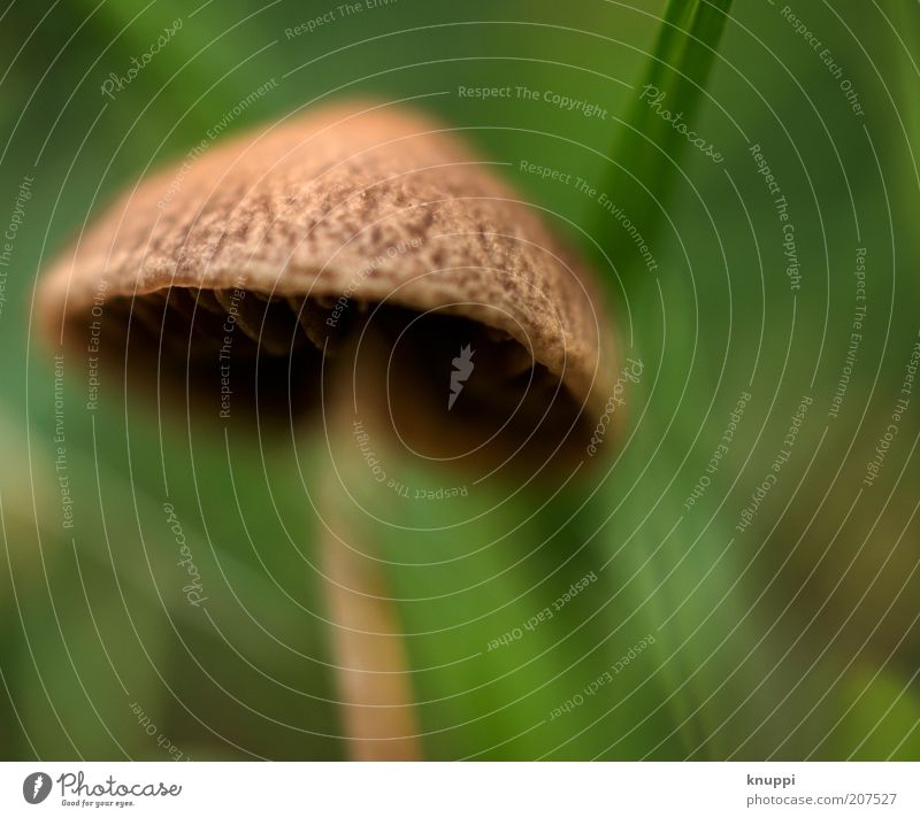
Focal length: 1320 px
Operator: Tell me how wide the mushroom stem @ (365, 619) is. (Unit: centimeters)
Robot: 0.2cm.
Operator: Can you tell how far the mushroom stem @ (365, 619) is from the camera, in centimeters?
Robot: 4.6cm.
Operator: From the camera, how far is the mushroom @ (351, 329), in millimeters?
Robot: 45mm.
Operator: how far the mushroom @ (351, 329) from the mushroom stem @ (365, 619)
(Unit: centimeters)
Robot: 1.0cm.
